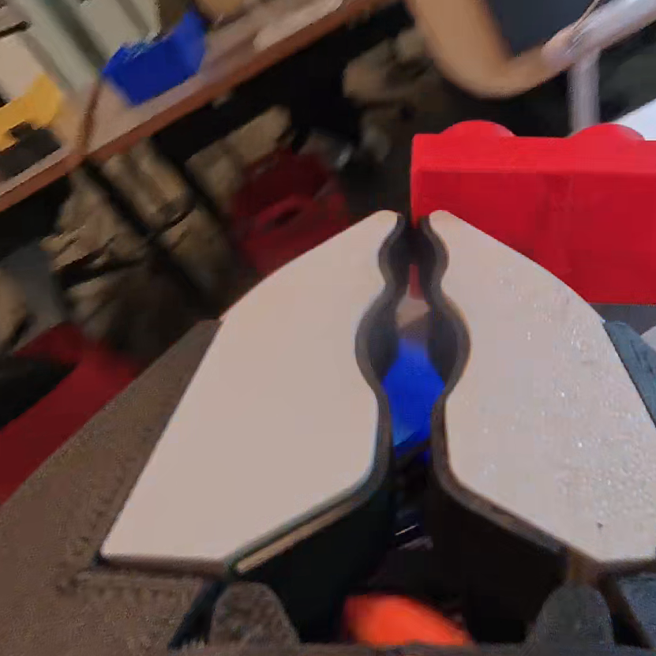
front-most of the spot at pixel <350, 137>, the red toy brick at <567, 219>: red toy brick at <567, 219>
camera-to-spot at pixel <121, 463> distance (cm): 7.9
shallower of the spot at pixel <46, 548> and the spot at pixel <506, 169>: spot at pixel <46, 548>
the spot at pixel <51, 349> depth from viewpoint (cm): 190.4
camera depth of the spot at pixel <186, 594> (cm): 6.6
